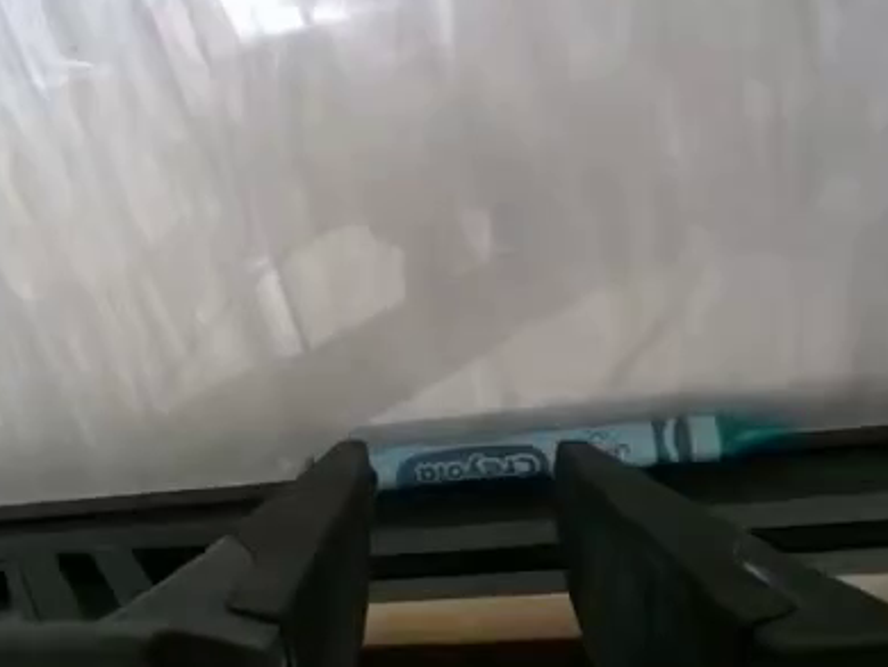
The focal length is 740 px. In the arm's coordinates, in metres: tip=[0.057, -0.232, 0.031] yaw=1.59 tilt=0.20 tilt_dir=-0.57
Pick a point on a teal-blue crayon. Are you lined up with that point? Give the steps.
Teal-blue crayon: at (533, 454)
Spot straight below the gripper: (462, 473)
Offset right in the image ≈ 0.010 m
Offset up in the image ≈ 0.004 m
Image right, in the arm's axes = (cos(yaw), sin(yaw)) = (cos(1.59), sin(1.59)) = (-0.019, 1.000)
Image up, in the arm's axes = (-sin(yaw), cos(yaw)) = (-1.000, -0.019)
Move = offset right × image right + offset up × image up = 0.010 × (-0.019, 1.000) + 0.004 × (-1.000, -0.019) = (-0.004, 0.010) m
New position = tip + move = (0.057, -0.232) + (-0.004, 0.010) = (0.053, -0.222) m
Distance to move = √((-0.004)² + 0.010²) = 0.011 m
Lined up (within 0.02 m)? 0.011 < 0.02, so yes
